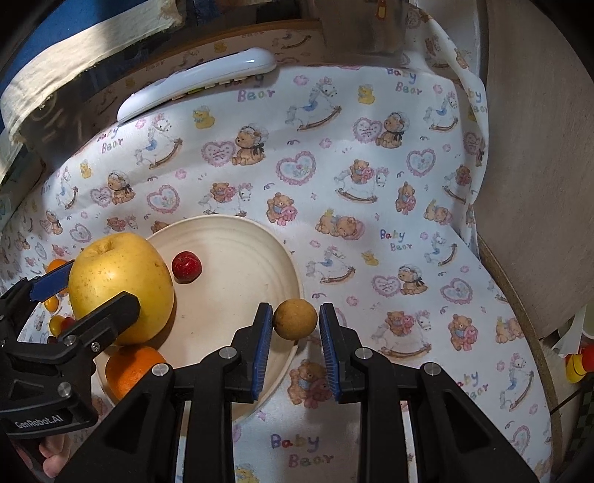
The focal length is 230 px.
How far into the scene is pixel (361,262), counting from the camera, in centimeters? about 21.3 centimeters
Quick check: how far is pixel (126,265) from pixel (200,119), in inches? about 4.7 inches
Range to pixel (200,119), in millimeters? about 142 millimeters
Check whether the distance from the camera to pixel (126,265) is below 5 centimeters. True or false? false
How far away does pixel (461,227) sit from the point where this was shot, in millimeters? about 219 millimeters
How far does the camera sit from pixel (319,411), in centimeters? about 11.8 centimeters
